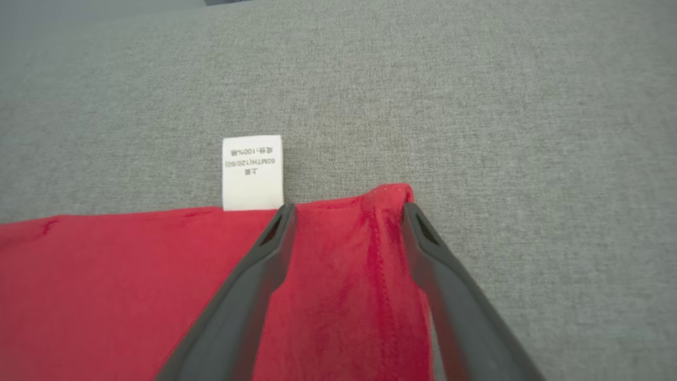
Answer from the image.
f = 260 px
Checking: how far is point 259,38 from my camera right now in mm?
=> 163
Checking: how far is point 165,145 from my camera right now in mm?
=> 136
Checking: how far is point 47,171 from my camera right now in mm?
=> 137
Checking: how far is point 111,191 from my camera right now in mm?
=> 129
